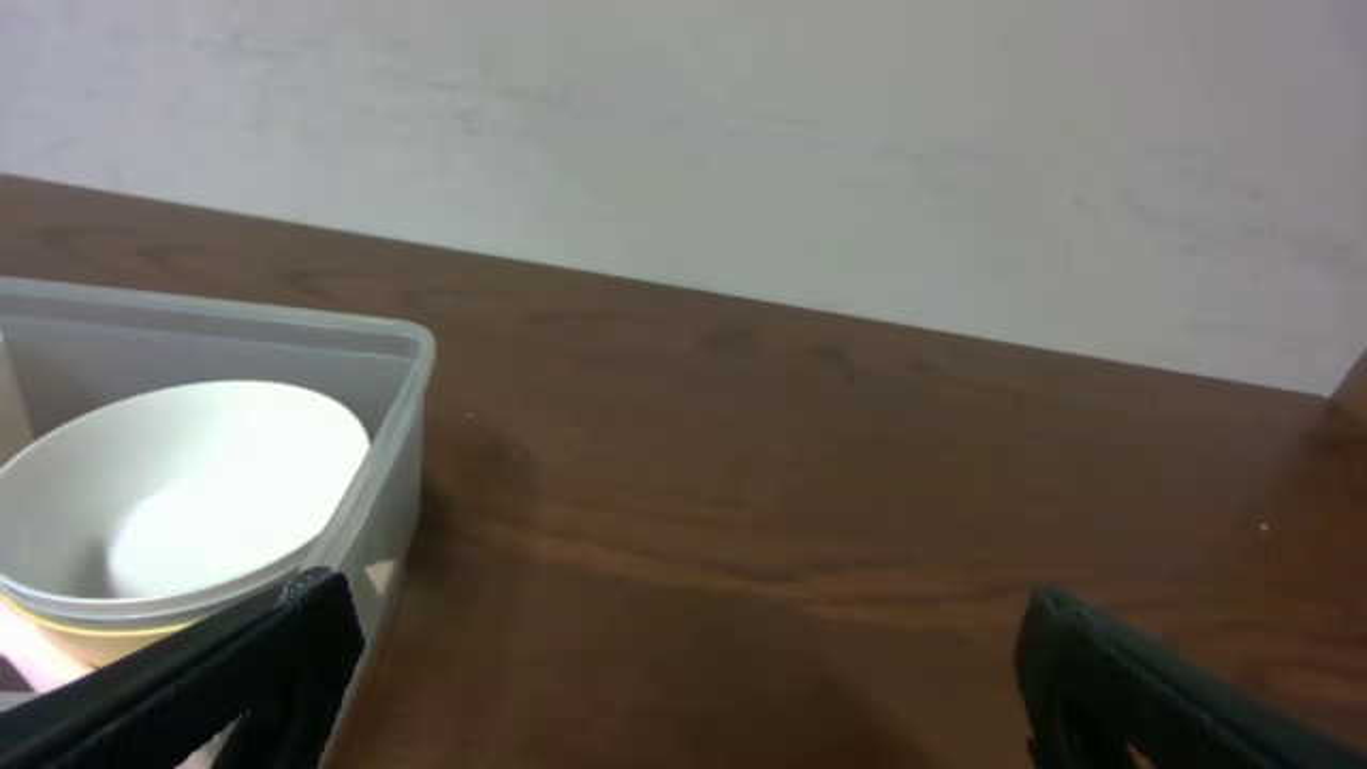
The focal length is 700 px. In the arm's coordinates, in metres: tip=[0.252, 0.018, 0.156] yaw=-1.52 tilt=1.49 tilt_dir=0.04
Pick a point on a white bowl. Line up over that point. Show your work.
White bowl: at (167, 500)
Going straight down, the gripper lands: below the image
Gap right in the image ≈ -0.181 m
Gap up in the image ≈ 0.135 m
Image right, in the arm's axes = (cos(yaw), sin(yaw)) = (cos(-1.52), sin(-1.52)) = (0.051, -0.999)
Image up, in the arm's axes = (-sin(yaw), cos(yaw)) = (0.999, 0.051)
Move = gap right × image right + gap up × image up = -0.181 × (0.051, -0.999) + 0.135 × (0.999, 0.051) = (0.126, 0.188) m
Goal = tip + move = (0.252, 0.018) + (0.126, 0.188) = (0.378, 0.206) m
Distance to move = √(0.126² + 0.188²) = 0.226 m
Lined up to begin with (within 0.02 m)? 0.226 ≥ 0.02, so no
